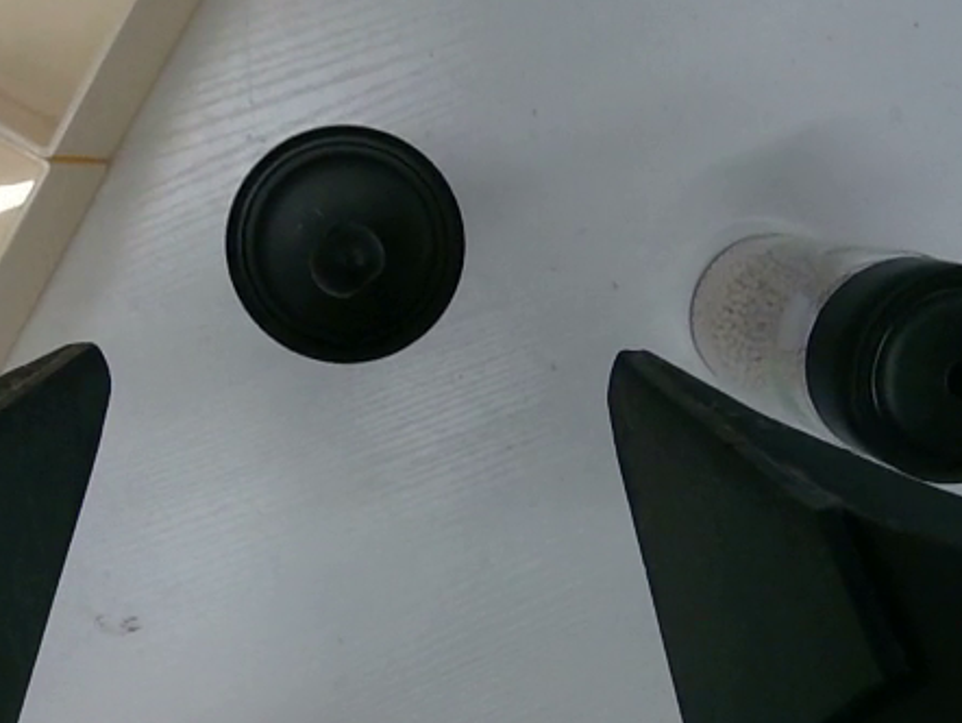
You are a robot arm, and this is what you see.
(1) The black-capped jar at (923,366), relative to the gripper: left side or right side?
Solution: right
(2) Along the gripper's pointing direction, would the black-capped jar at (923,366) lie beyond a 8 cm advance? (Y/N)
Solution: N
